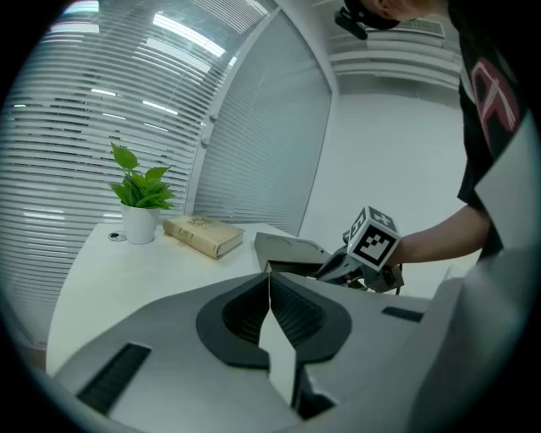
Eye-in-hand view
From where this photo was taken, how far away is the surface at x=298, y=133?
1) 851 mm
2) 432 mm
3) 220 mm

1) 851 mm

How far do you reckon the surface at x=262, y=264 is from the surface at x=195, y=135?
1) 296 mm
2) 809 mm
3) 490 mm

3) 490 mm

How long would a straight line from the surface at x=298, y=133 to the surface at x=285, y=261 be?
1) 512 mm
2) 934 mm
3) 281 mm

2) 934 mm

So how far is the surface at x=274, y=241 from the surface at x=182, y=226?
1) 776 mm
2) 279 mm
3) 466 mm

2) 279 mm

